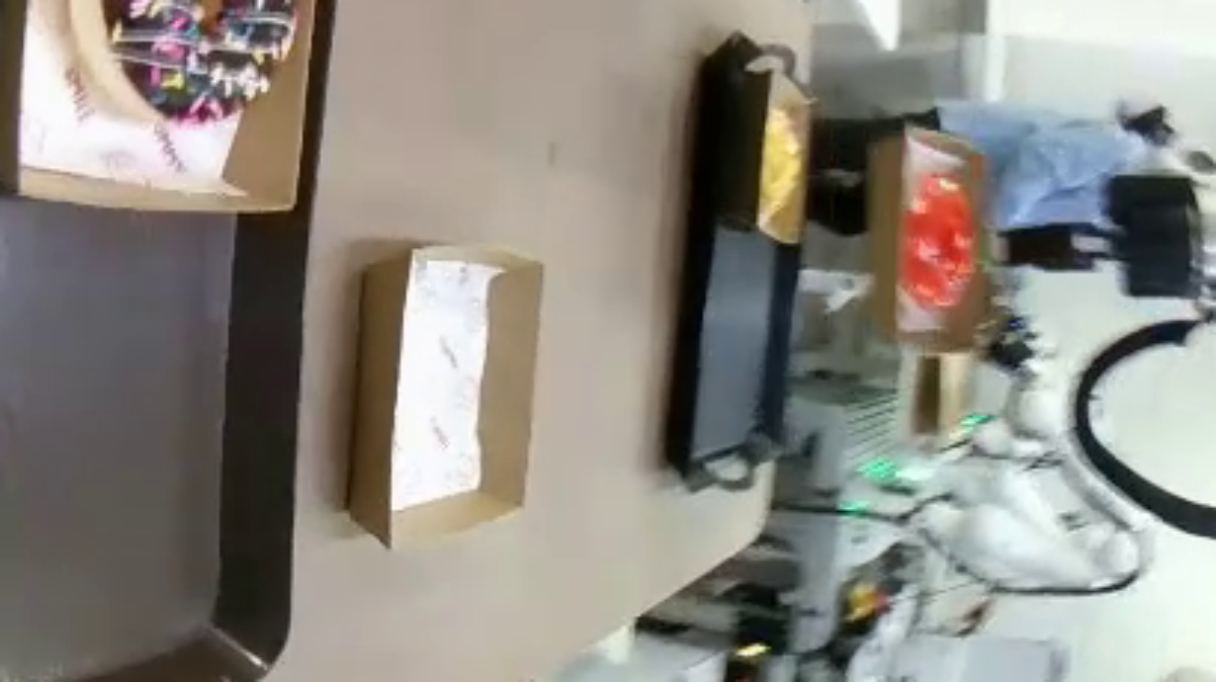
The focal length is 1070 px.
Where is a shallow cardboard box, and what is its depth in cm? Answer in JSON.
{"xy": [387, 283], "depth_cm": 47.9}
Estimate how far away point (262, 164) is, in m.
0.380
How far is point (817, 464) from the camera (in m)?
2.646
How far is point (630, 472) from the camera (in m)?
0.825
